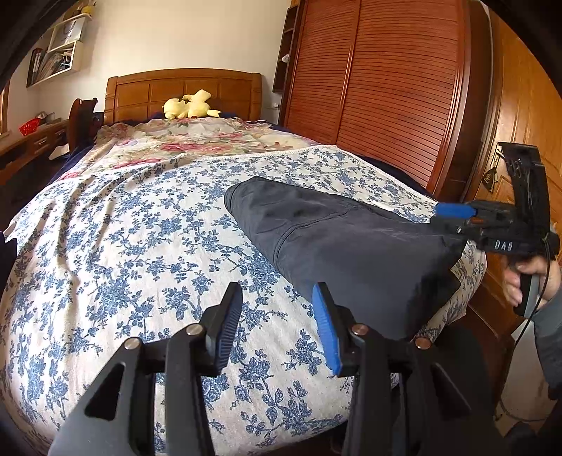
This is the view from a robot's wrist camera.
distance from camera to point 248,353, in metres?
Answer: Around 0.198 m.
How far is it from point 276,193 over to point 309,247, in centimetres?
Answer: About 13.0 cm apart.
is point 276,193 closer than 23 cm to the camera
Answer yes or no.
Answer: No
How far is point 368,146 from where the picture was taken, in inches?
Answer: That's 39.8 in.
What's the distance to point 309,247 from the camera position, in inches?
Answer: The depth is 10.2 in.
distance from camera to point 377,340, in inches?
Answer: 2.8 in or so.
